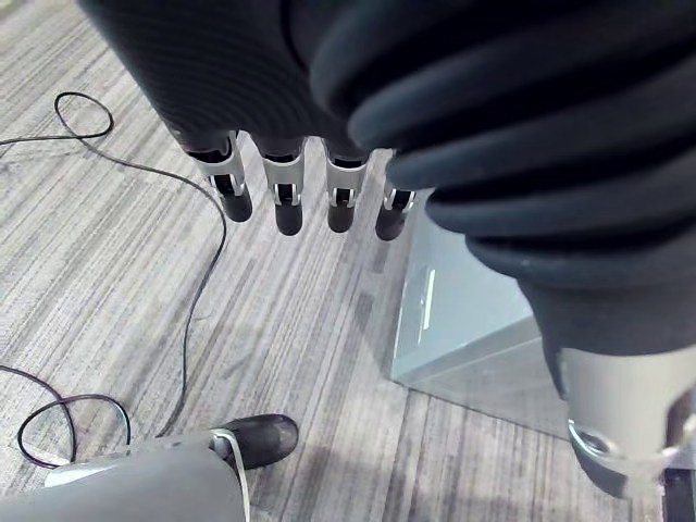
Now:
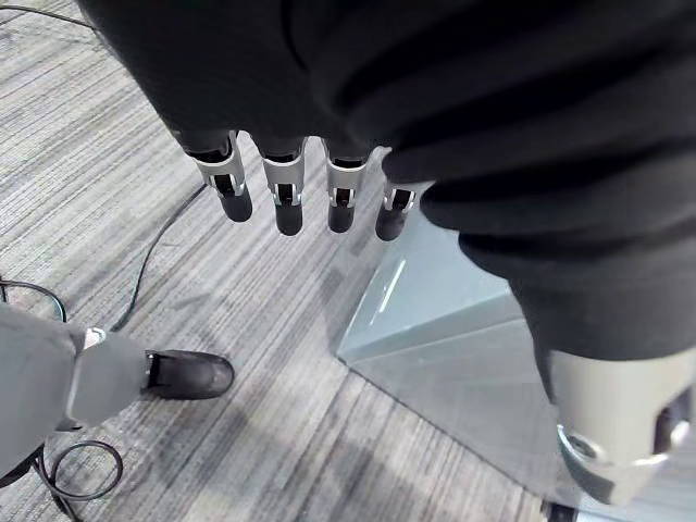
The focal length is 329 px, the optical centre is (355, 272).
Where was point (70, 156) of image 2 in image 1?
[91, 262]
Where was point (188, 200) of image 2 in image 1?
[208, 270]
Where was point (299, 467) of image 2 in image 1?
[389, 504]
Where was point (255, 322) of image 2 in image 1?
[302, 369]
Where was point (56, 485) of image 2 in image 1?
out of view
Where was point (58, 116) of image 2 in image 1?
[70, 230]
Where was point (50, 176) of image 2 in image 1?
[78, 287]
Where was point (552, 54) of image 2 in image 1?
on the gripper
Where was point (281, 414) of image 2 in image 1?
[354, 455]
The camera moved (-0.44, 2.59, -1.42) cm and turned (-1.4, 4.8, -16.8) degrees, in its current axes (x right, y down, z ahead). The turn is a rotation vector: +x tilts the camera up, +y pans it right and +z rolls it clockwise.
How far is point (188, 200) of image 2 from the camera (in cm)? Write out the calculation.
Same point in image 1: (208, 270)
Lens distortion: small
With the camera's turn undone = (208, 270) rotated by (1.4, -4.8, 16.8) degrees = (182, 213)
Disparity in y = 213 - 200 = 13 px
Pixels from centre = 213 - 272 = -59 px
Depth = (focal length × move down - pixels from centre × move ahead) / disparity = (329 × 2.59 - (-59) × (-1.42)) / 13 = (852.11 - 83.78) / 13 = 768.33 / 13 = 59.1 cm
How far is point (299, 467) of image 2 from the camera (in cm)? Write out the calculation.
Same point in image 1: (389, 504)
Lens distortion: small
With the camera's turn undone = (389, 504) rotated by (1.4, -4.8, 16.8) degrees = (295, 489)
Disparity in y = 489 - 467 = 22 px
Pixels from centre = 489 - 272 = 217 px
Depth = (focal length × move down - pixels from centre × move ahead) / disparity = (329 × 2.59 - 217 × (-1.42)) / 22 = (852.11 - (-308.14)) / 22 = 1160.25 / 22 = 52.7 cm
